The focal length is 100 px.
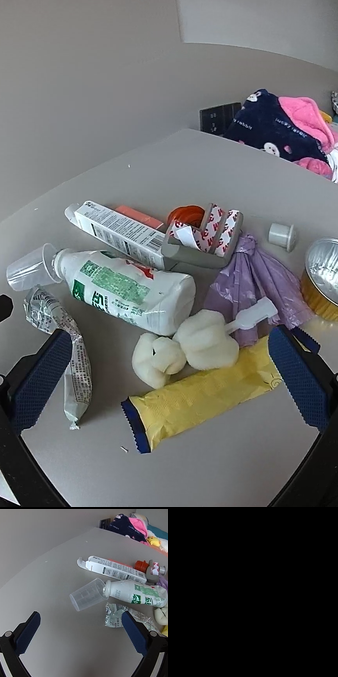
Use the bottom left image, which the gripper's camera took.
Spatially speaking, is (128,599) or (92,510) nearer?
(128,599)

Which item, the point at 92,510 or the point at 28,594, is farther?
the point at 92,510

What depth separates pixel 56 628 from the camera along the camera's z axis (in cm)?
15.4

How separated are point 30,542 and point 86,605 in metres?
0.21

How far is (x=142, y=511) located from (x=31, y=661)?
127.62 inches

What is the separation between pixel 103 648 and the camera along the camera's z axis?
0.14 m

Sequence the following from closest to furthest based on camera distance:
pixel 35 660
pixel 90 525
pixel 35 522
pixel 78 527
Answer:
pixel 35 660 < pixel 35 522 < pixel 78 527 < pixel 90 525

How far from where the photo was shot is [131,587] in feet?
0.53

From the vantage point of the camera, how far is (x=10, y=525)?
0.443ft

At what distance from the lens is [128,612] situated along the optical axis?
102 mm

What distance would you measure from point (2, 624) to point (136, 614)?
244mm

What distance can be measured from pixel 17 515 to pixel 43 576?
0.17 metres

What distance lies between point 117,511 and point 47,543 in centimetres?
76.8

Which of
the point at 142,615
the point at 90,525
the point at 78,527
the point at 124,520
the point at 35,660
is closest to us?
the point at 35,660

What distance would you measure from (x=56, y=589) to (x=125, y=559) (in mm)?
226

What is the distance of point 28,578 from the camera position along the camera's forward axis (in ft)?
0.70

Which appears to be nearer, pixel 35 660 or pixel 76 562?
pixel 35 660

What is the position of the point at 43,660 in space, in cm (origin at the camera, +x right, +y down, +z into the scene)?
(-6.1, 10.6, 11.8)

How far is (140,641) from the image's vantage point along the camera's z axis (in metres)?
0.07

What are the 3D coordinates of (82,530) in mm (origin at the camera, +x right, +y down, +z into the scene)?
(-4, -276, 380)

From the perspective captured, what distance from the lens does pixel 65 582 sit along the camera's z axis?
21.3 cm

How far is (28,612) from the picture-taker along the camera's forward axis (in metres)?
0.17

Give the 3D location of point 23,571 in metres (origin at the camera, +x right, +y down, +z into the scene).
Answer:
(-0.162, -0.055, 0.227)
